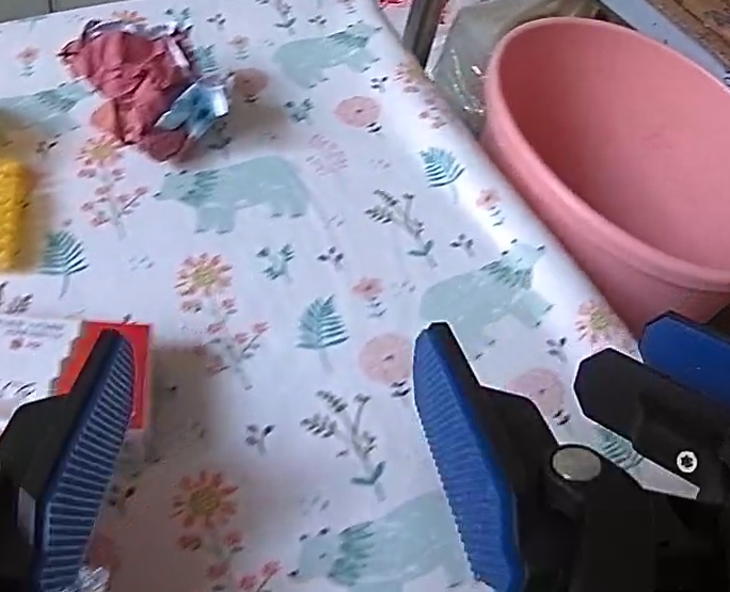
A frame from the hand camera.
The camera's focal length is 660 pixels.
The spot at (225, 457) lies at roughly 21.6cm from the camera.
Between the spot at (63, 85) and the spot at (676, 514), the one closer to the camera is the spot at (676, 514).
Measured from the camera, the spot at (4, 130) is 27.1cm away.
From where the picture was taken, the spot at (114, 220) is about 26.1cm away.
The estimated depth of the spot at (296, 372) from the camera is 24.0cm.
The z-distance from the camera to the spot at (352, 323) is 25.8cm.
The 3D distance between the spot at (352, 323) and the spot at (114, 220) comes to 10.8cm.
